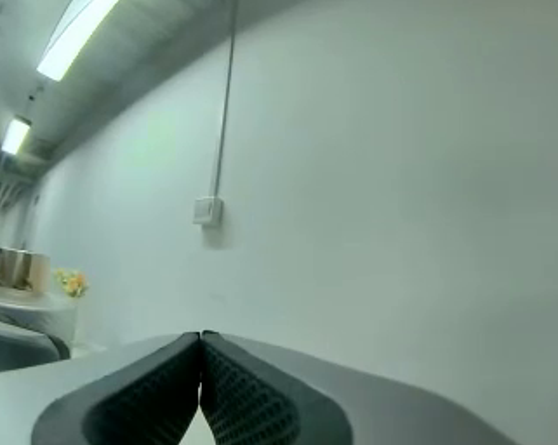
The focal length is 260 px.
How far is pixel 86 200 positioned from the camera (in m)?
1.514

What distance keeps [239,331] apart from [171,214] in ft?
1.707

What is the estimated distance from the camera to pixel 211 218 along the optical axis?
0.793 m

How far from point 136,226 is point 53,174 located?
247.7cm

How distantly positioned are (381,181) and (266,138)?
0.375 meters

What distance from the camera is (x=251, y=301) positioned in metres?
0.704

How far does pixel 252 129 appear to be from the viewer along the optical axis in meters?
0.847

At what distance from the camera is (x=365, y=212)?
0.617 meters

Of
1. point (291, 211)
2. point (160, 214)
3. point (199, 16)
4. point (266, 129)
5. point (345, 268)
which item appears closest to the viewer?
point (345, 268)

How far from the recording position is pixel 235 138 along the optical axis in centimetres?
87.8

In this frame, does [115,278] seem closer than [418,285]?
No

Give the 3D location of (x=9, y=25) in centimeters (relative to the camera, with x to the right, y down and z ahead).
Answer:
(-185.2, -142.9, 93.0)

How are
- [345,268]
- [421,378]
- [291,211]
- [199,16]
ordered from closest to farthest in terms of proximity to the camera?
[421,378] → [345,268] → [291,211] → [199,16]

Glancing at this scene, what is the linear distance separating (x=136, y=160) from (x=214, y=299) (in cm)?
91.5

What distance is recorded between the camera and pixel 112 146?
147.1 centimetres

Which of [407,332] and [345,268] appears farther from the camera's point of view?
[345,268]

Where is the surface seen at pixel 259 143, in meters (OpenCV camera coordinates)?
(-0.054, -0.249, 0.815)

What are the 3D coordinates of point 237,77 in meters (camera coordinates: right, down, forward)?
(-0.145, -0.578, 0.952)

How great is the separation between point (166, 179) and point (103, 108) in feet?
5.135

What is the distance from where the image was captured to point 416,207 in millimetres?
566

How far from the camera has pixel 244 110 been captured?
2.909ft

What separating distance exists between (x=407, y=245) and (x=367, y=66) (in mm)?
493

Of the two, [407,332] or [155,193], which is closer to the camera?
[407,332]
